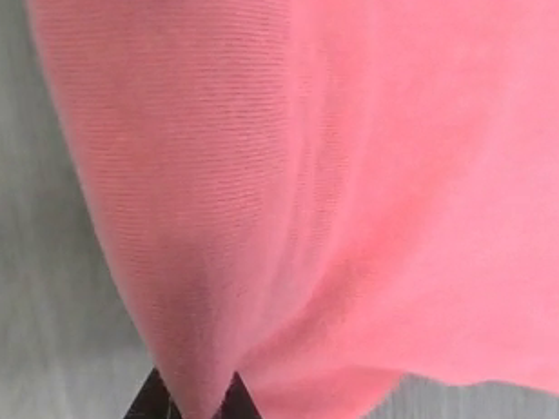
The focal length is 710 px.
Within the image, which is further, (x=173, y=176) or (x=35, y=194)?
(x=35, y=194)

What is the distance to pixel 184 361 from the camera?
0.421 feet

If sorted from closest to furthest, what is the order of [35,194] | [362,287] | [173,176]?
[173,176]
[35,194]
[362,287]

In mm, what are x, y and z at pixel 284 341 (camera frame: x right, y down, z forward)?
(1, 37, 198)

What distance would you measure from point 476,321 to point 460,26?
3.74 inches

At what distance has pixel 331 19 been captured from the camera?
182 millimetres

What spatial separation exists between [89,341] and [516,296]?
144 mm

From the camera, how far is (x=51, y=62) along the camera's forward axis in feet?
0.52

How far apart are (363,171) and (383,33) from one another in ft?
0.12

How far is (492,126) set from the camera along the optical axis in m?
0.22

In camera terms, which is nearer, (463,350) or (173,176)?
(173,176)

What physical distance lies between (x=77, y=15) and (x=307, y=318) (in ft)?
0.33

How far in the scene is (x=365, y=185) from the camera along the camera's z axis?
20.2 cm

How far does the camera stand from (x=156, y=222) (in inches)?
5.87

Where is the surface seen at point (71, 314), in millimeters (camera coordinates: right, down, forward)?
(-55, 28, 184)

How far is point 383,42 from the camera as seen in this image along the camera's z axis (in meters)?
0.19

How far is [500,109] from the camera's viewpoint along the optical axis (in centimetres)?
22.0

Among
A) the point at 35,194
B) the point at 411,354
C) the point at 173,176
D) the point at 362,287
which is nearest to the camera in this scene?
the point at 173,176

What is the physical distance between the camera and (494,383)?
262mm

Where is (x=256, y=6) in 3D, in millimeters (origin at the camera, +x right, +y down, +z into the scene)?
(-5, -43, 158)

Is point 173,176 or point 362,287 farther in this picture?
point 362,287

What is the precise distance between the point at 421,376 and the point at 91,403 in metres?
0.11

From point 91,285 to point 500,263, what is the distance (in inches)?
5.19
